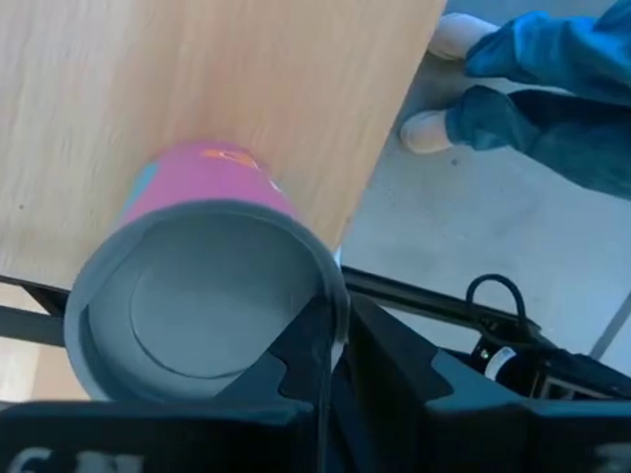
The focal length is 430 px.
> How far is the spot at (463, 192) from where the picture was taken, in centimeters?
Close to 133.7 cm.
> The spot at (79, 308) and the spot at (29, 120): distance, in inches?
Approximately 3.7 in.
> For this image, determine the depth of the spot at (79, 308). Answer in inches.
It's about 3.5 in away.
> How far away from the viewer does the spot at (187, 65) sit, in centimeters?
Approximately 15.3 cm.
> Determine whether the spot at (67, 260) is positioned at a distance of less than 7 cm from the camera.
no
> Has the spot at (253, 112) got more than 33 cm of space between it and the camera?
no
